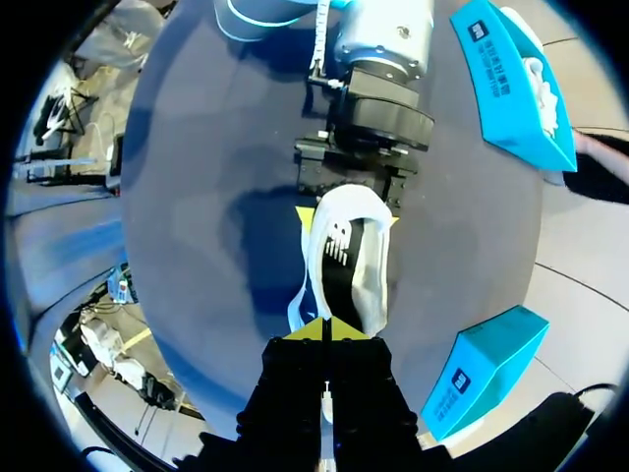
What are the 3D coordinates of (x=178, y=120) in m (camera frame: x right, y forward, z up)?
(-0.217, 0.201, 0.176)

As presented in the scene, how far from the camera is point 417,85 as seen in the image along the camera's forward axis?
0.239 metres

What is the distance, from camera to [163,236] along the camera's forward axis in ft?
0.773

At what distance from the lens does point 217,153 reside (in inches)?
8.92

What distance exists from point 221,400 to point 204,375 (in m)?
0.096

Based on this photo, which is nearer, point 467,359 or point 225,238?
point 225,238

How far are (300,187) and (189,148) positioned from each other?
179 mm

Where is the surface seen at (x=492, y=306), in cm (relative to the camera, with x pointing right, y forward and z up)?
(40.8, 37.4, -15.9)

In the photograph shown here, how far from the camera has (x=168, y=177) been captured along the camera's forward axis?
0.219 metres

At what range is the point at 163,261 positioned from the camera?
0.797ft

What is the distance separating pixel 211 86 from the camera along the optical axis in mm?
198

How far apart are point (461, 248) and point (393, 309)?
0.536 ft

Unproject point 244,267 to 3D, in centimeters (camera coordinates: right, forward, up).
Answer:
(-11.5, 26.6, -3.6)

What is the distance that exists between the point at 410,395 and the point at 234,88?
0.733 meters

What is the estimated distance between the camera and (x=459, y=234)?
30.7cm

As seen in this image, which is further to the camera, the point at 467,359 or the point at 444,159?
the point at 467,359

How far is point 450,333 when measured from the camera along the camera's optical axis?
0.362 meters

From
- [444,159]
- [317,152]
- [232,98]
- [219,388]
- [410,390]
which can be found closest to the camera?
[317,152]

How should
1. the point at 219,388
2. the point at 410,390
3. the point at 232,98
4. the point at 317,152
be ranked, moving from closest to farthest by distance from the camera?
the point at 317,152
the point at 232,98
the point at 219,388
the point at 410,390

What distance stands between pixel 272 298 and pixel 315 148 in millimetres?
207

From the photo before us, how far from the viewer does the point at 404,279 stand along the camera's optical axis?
308 mm

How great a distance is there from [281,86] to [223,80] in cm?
9.1
